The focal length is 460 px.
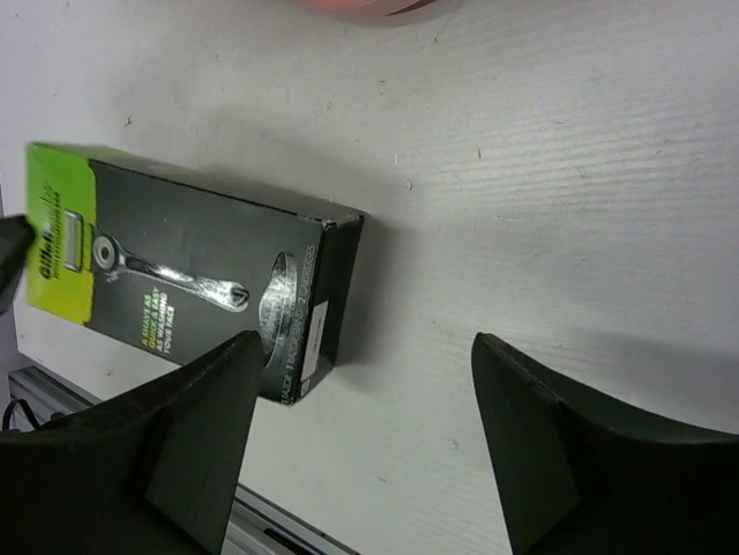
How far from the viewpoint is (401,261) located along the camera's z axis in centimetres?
23.5

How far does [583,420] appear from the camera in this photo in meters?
0.073

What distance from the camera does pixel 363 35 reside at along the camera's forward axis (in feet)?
0.772

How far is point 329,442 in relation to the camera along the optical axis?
0.924ft

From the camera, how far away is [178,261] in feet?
0.732

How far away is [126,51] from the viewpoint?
15.32 inches

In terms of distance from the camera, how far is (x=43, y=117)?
52.3cm

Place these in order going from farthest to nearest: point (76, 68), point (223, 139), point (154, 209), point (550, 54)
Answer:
point (76, 68)
point (223, 139)
point (154, 209)
point (550, 54)

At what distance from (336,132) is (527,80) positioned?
0.106 meters

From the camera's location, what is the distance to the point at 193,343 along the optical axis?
0.230 metres

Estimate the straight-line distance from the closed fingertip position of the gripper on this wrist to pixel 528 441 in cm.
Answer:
6.7

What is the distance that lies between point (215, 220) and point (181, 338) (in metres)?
0.066

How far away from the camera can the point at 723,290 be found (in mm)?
154

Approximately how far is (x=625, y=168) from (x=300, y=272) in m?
0.136

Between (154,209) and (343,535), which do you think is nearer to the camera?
(154,209)

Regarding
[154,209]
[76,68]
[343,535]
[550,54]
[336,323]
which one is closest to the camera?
[550,54]

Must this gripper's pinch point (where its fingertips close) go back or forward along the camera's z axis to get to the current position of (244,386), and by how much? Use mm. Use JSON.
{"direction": "back", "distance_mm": 21}

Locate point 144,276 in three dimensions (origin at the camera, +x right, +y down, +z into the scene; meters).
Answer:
(-0.115, 0.001, 0.233)

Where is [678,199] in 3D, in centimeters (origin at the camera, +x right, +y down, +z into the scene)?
(11.0, -2.7, 15.9)

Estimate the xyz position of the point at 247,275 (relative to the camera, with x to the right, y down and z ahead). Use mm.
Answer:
(-55, 0, 210)

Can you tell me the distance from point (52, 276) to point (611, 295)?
291mm

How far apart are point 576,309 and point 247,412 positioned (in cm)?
13.4

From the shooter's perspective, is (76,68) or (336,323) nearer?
(336,323)

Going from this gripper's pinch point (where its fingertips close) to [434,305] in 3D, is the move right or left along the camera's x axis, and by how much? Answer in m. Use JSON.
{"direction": "right", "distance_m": 0.036}

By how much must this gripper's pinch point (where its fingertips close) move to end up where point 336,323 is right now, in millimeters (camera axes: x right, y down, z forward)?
(-14, 8, 104)

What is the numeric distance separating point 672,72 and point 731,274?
0.238ft
